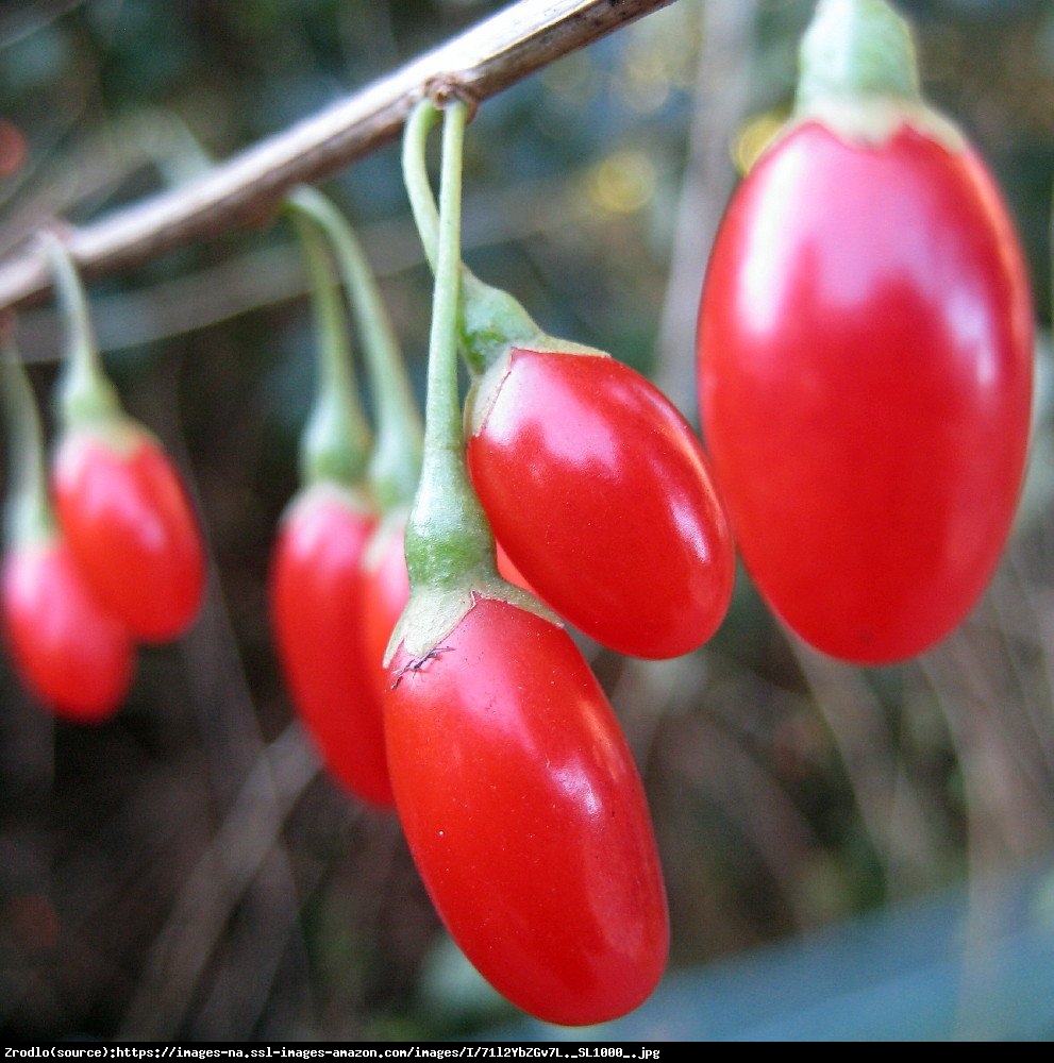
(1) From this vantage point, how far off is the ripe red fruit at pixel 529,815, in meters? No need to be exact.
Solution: 0.06
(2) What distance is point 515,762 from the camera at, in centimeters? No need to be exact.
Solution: 6
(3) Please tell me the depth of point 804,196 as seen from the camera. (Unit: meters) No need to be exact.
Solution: 0.06
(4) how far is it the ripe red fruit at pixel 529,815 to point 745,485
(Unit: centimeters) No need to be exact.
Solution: 2
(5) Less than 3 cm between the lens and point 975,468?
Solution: No
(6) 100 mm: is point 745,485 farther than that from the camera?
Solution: No
